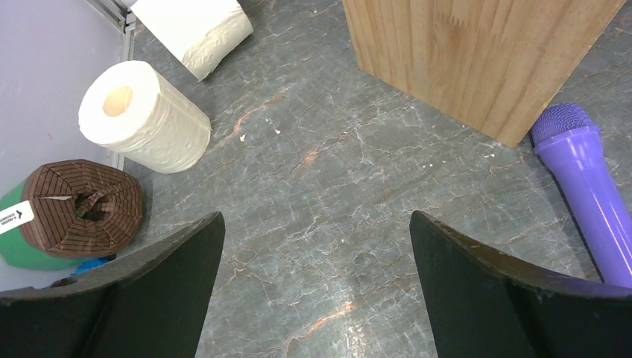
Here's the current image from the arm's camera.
sideways move needed to align with the roll at (141, 119)?
[A] left 181 mm
[B] right 181 mm
Answer: A
sideways move needed to align with the purple cylinder?
[A] right 214 mm
[B] left 214 mm
Answer: A
From the fingertips, how far forward (along the gripper axis) is the roll at (141, 119)?
[A] 311 mm
[B] 550 mm
[C] 176 mm
[D] 100 mm
Answer: C
How far forward must the end effector still travel before its fingertips draw level with the purple cylinder?
[A] 109 mm
[B] 174 mm
Answer: A
